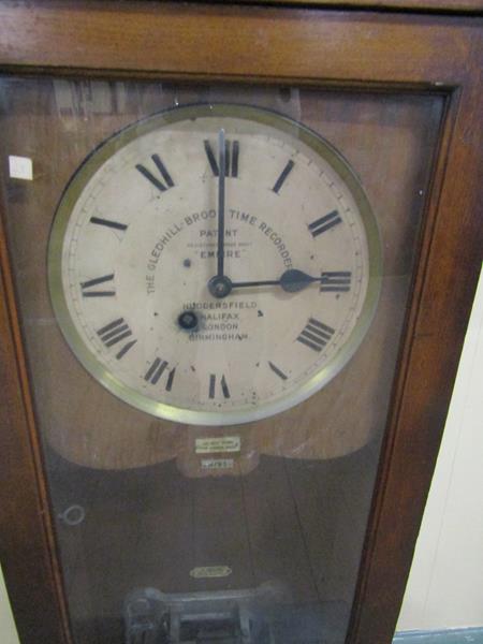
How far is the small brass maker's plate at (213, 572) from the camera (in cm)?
86.0
